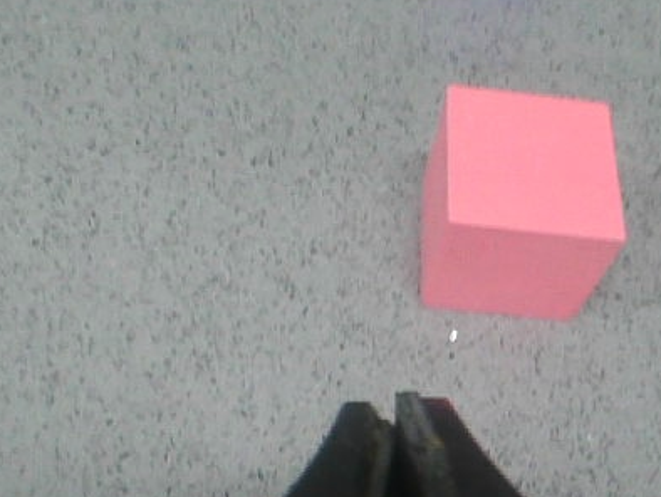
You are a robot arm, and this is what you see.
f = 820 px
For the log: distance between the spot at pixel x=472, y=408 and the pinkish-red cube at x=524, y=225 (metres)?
Around 0.07m.
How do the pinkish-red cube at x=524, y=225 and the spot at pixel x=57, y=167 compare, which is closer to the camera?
The pinkish-red cube at x=524, y=225.
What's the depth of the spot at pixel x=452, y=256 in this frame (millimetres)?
Around 281mm.
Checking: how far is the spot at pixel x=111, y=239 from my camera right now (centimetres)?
Around 32cm.
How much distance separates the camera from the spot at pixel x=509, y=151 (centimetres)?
Around 28cm.
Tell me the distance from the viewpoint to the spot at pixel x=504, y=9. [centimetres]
Around 40cm.
